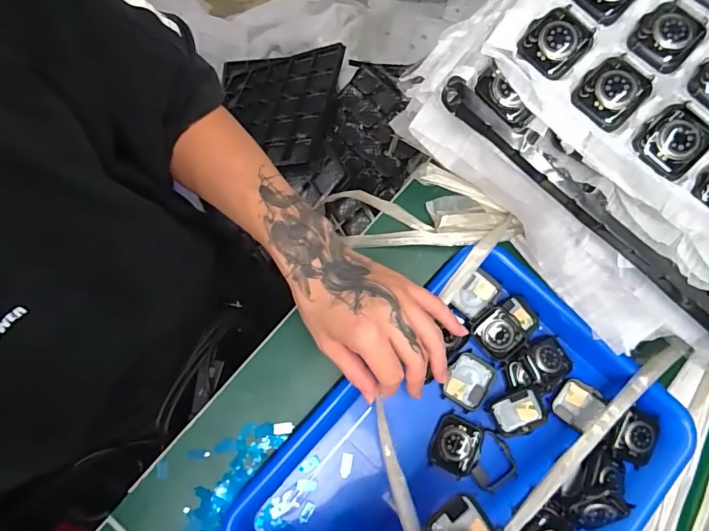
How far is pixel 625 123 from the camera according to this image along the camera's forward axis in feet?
0.923

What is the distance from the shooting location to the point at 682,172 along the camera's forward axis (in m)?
0.278

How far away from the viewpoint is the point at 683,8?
289 mm

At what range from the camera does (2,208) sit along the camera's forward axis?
0.231 m

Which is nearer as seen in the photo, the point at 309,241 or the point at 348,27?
the point at 309,241

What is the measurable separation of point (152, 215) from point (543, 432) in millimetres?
372

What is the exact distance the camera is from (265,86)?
1000mm

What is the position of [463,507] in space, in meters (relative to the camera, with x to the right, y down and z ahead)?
(0.069, 0.154, 0.278)

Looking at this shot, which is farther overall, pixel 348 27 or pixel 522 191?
pixel 348 27

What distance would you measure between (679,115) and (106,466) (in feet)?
1.852

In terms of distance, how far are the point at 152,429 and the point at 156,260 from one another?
19.9 centimetres

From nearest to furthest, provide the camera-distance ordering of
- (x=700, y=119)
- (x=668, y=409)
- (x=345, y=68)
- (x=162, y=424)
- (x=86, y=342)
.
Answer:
1. (x=700, y=119)
2. (x=86, y=342)
3. (x=668, y=409)
4. (x=162, y=424)
5. (x=345, y=68)

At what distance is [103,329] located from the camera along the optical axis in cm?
33.3

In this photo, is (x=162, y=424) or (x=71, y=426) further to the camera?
(x=162, y=424)

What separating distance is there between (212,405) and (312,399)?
0.086 meters

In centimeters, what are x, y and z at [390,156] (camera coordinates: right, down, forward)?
(6.9, -21.1, 84.7)

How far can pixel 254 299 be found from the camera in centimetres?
56.4

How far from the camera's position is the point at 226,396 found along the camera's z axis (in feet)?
1.249

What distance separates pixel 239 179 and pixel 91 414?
9.15 inches

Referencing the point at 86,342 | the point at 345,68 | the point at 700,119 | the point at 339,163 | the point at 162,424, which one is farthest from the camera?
the point at 345,68

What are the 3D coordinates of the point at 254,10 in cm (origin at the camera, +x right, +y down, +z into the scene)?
(-28.3, -72.2, 124.0)

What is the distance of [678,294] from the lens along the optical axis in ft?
0.941

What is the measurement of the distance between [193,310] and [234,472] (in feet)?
0.525
